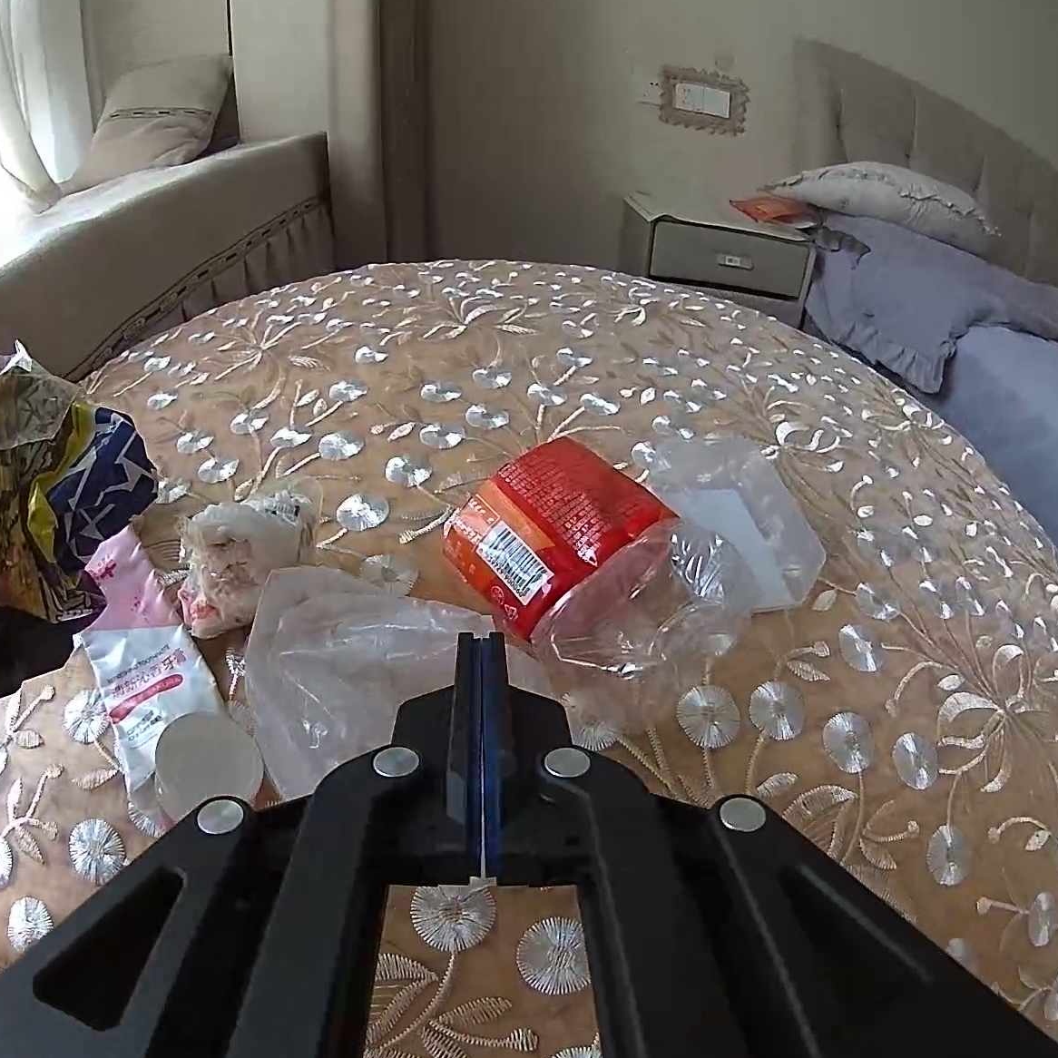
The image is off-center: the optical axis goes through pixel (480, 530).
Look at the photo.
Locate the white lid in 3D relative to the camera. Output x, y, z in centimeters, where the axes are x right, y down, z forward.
(-7.2, 6.2, 12.4)

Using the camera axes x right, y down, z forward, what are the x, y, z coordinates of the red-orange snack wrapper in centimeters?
(2.5, -0.1, 18.9)

